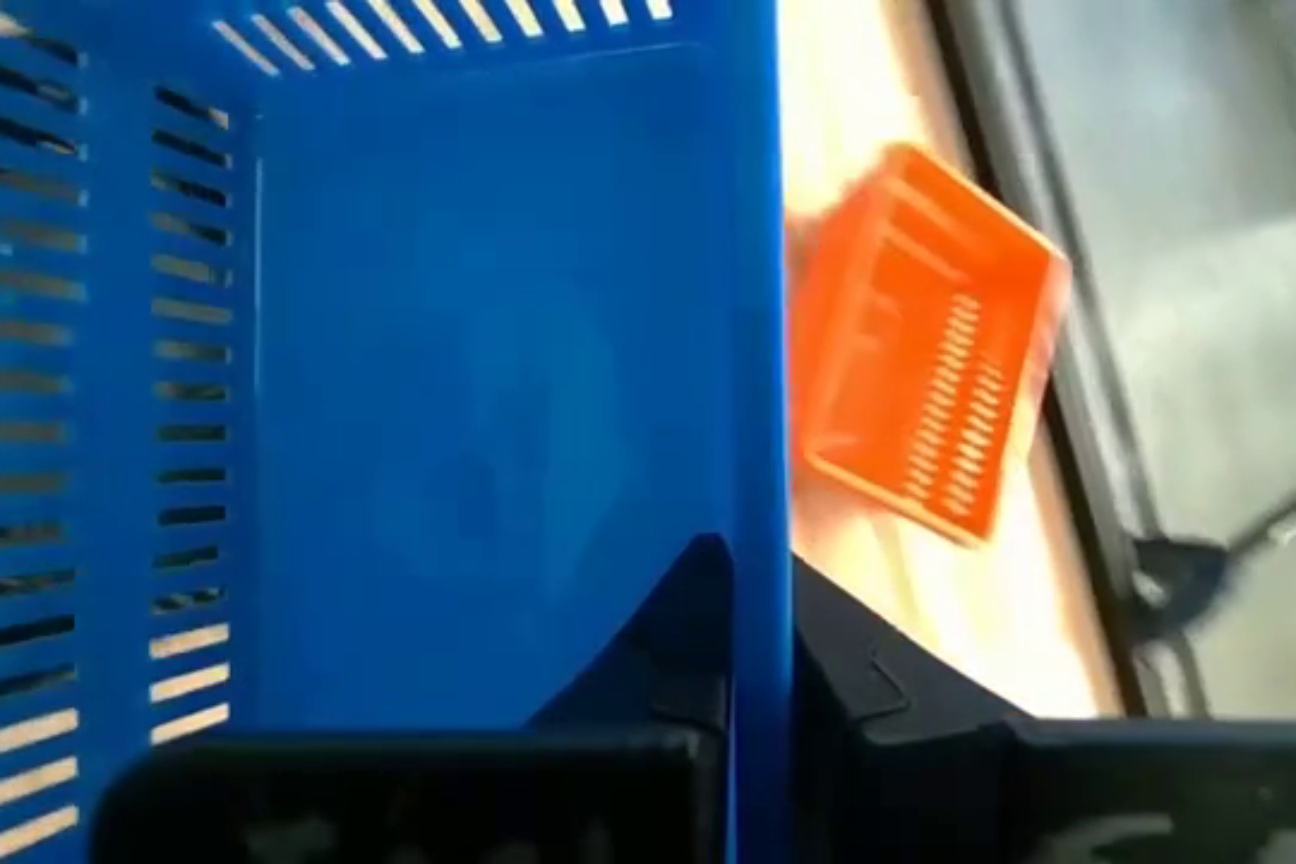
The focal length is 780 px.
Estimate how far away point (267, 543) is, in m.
0.18
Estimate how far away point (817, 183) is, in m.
0.40
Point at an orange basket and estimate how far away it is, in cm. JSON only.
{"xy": [930, 298], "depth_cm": 41.8}
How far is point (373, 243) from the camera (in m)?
0.18
